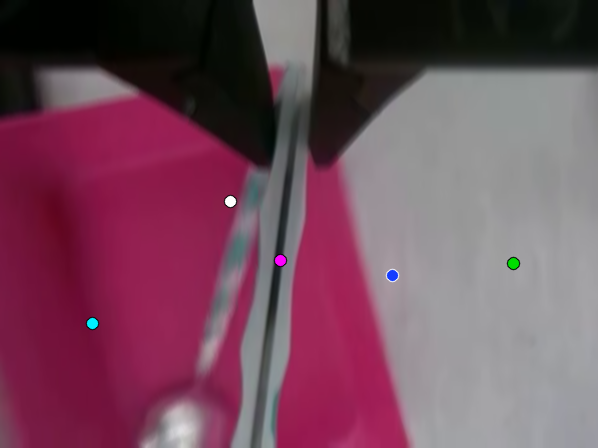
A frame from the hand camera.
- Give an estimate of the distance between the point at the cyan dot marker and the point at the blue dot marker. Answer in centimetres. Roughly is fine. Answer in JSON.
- {"result_cm": 15}
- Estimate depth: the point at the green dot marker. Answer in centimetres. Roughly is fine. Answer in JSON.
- {"result_cm": 22}
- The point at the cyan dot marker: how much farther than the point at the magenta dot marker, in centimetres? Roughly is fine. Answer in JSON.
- {"result_cm": 11}
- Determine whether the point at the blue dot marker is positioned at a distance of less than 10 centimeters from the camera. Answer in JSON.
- {"result": false}
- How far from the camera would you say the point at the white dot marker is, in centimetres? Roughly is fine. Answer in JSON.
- {"result_cm": 20}
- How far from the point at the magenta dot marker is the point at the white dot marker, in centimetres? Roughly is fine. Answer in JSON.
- {"result_cm": 13}
